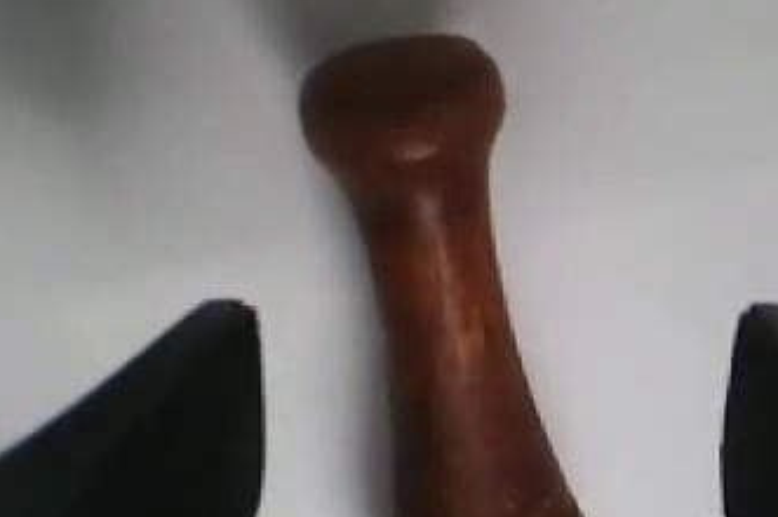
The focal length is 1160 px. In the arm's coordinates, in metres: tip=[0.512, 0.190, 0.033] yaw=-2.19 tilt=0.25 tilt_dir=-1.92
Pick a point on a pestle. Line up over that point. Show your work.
Pestle: pixel (464, 428)
Where the gripper would land: (448, 347)
Error right in the image ≈ 0.003 m
Error up in the image ≈ -0.010 m
Image right, in the arm's axes = (cos(yaw), sin(yaw)) = (cos(-2.19), sin(-2.19)) = (-0.580, -0.814)
Image up, in the arm's axes = (-sin(yaw), cos(yaw)) = (0.814, -0.580)
Move = error right × image right + error up × image up = 0.003 × (-0.580, -0.814) + (-0.010) × (0.814, -0.580) = (-0.010, 0.003) m
New position = tip + move = (0.512, 0.190) + (-0.010, 0.003) = (0.502, 0.193) m
Length of the move = √((-0.010)² + 0.003²) = 0.010 m
Lined up already (within 0.02 m)? 0.010 < 0.02, so yes
